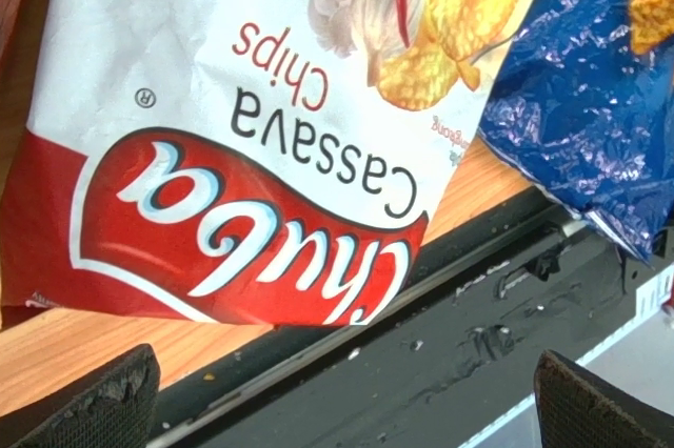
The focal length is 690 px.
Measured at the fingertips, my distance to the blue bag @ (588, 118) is 222 millimeters.
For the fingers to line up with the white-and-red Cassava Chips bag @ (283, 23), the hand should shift 18 millimeters left.
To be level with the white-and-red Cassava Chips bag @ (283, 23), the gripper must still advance 98 millimeters.
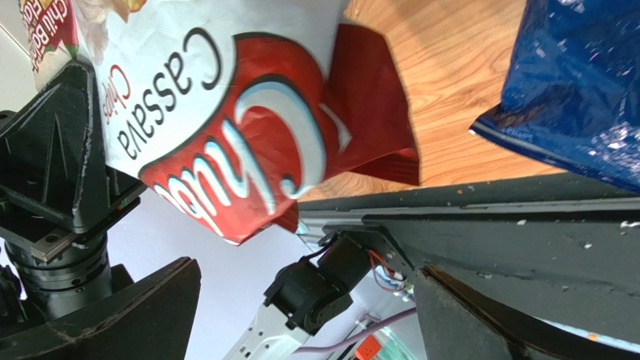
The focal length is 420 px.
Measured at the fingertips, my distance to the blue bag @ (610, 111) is 121 millimeters.
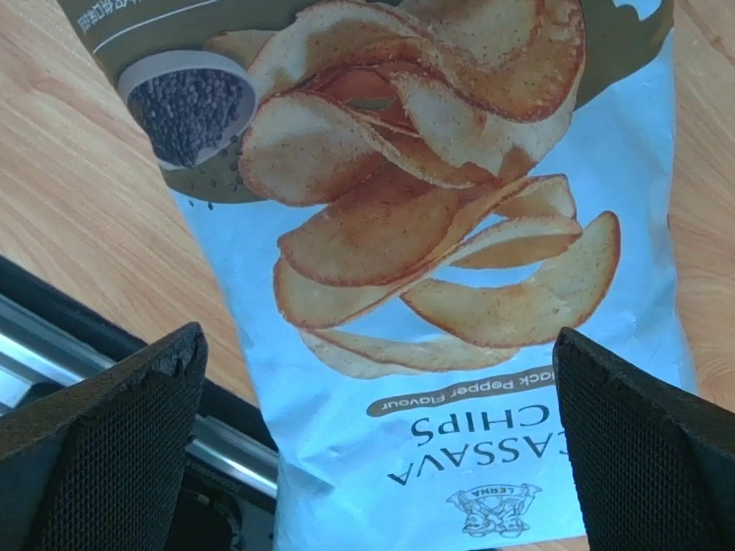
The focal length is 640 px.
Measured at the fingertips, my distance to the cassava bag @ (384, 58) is 67 millimeters.
